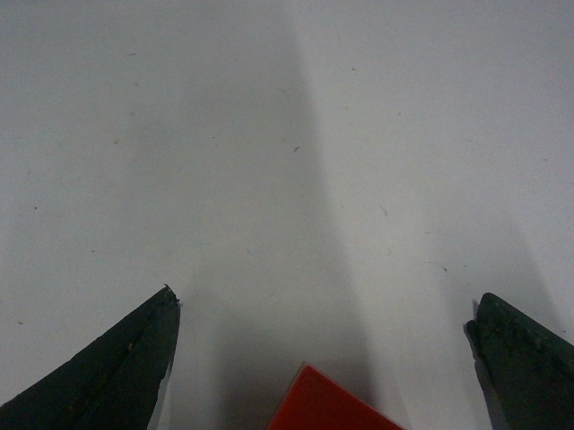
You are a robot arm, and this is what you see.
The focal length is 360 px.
Check the distance from my fingertips to the magnetic block at (x=330, y=403). Report lengths in m.
0.031
